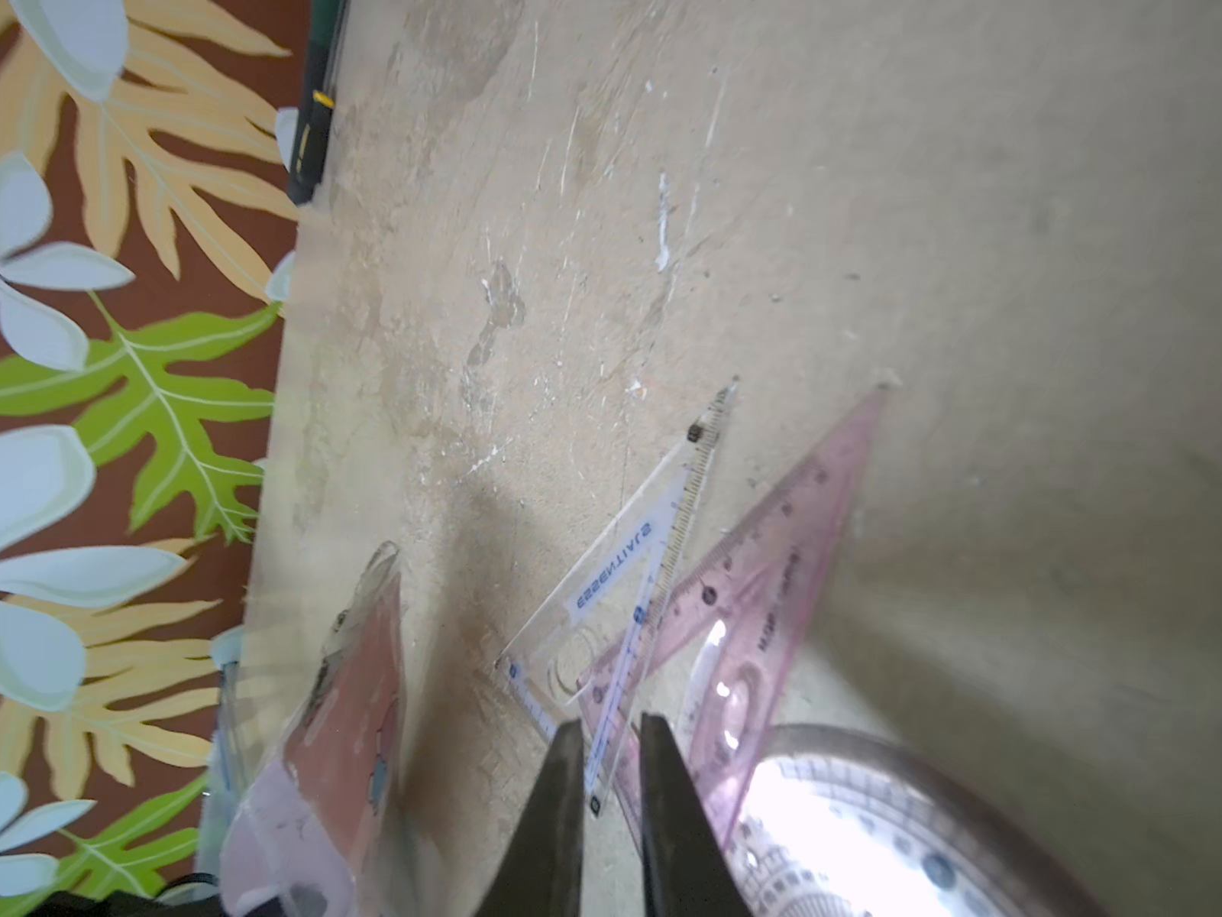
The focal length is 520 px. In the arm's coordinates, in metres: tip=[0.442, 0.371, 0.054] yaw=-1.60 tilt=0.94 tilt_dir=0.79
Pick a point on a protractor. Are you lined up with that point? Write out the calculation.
Protractor: at (867, 827)
Spot straight below the gripper: (728, 701)
Error right in the picture ~ 0.030 m
Error up in the picture ~ -0.015 m
Picture right, in the arm's axes = (cos(yaw), sin(yaw)) = (cos(-1.60), sin(-1.60)) = (-0.029, -1.000)
Picture up, in the arm's axes = (-sin(yaw), cos(yaw)) = (1.000, -0.029)
Move = error right * picture right + error up * picture up = 0.030 * (-0.029, -1.000) + (-0.015) * (1.000, -0.029) = (-0.016, -0.030) m
Goal = tip + move = (0.442, 0.371) + (-0.016, -0.030) = (0.426, 0.341) m
Distance to move = sqrt((-0.016)**2 + (-0.030)**2) = 0.034 m
Lined up (within 0.02 m)? 0.034 >= 0.02, so no
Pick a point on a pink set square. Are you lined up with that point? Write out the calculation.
Pink set square: at (756, 586)
Spot straight below the gripper: (728, 701)
Error right in the picture ~ 0.009 m
Error up in the picture ~ 0.026 m
Picture right, in the arm's axes = (cos(yaw), sin(yaw)) = (cos(-1.60), sin(-1.60)) = (-0.029, -1.000)
Picture up, in the arm's axes = (-sin(yaw), cos(yaw)) = (1.000, -0.029)
Move = error right * picture right + error up * picture up = 0.009 * (-0.029, -1.000) + 0.026 * (1.000, -0.029) = (0.026, -0.010) m
Goal = tip + move = (0.442, 0.371) + (0.026, -0.010) = (0.468, 0.361) m
Distance to move = sqrt(0.026**2 + (-0.010)**2) = 0.028 m
Lined up (within 0.02 m)? 0.028 >= 0.02, so no
